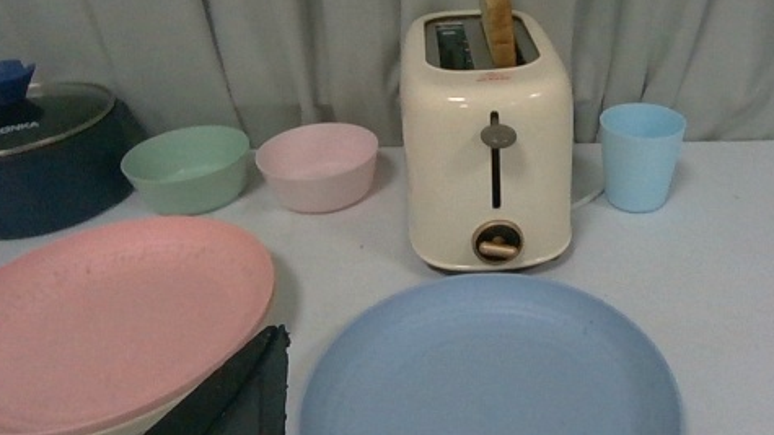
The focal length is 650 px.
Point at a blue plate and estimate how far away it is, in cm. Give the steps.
Location: (491, 416)
Endpoints: (300, 421), (681, 421)
Size in pixels = 681 − 300 = 381 px
Actual size ≈ 22.0 cm
Depth = focal length × actual size / size in pixels = 650 × 22.0 / 381 = 37.5 cm
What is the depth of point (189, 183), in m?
0.587
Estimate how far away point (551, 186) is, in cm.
48.7
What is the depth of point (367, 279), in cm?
52.5
